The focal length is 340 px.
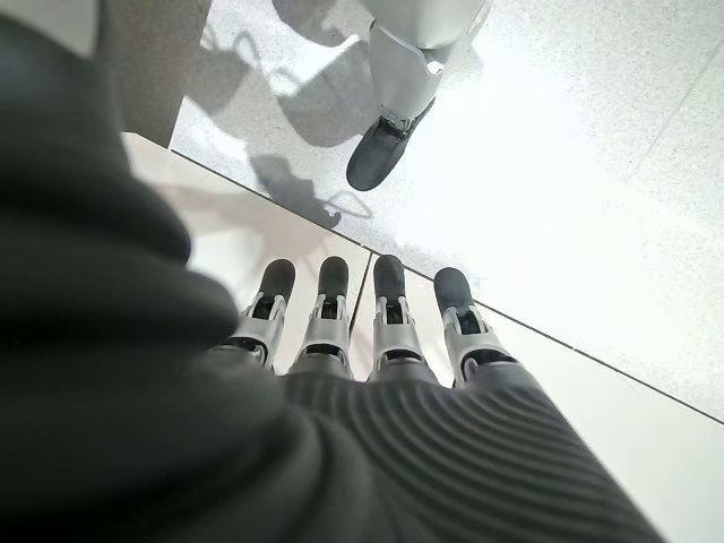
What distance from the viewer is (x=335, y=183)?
1.854ft

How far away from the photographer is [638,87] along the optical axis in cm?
47.4

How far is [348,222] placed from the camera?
1.887 feet

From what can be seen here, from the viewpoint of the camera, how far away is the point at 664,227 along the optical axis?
1.682ft

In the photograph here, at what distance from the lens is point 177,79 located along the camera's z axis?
22.08 inches

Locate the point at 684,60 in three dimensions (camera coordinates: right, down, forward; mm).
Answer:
(496, -298, 454)

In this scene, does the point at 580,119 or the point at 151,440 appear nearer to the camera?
the point at 151,440

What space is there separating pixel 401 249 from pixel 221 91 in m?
0.396

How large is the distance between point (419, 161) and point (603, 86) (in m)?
0.274

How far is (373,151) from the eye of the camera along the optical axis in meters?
0.517

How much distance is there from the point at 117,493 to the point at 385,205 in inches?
21.76

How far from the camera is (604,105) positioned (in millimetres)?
487

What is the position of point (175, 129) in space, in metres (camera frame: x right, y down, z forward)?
(-0.270, -0.246, 0.580)

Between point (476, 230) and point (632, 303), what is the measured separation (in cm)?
27.9

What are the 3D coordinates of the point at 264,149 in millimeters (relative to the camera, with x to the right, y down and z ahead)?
(-116, -206, 567)

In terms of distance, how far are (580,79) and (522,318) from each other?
370mm

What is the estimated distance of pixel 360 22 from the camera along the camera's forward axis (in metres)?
0.501

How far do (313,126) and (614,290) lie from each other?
21.84 inches

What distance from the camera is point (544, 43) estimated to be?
0.478 metres

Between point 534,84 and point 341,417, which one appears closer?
point 341,417
